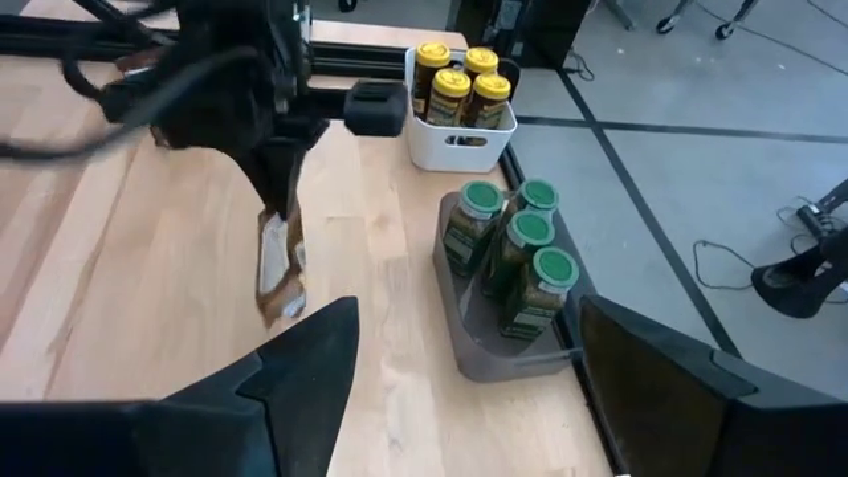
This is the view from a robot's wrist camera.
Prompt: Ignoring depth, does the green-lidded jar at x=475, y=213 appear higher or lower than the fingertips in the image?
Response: Higher

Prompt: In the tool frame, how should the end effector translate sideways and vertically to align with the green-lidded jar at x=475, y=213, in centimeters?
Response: Right 3.8 centimeters, down 6.9 centimeters

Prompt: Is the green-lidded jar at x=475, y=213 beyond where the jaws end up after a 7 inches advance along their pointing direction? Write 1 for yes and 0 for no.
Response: 1

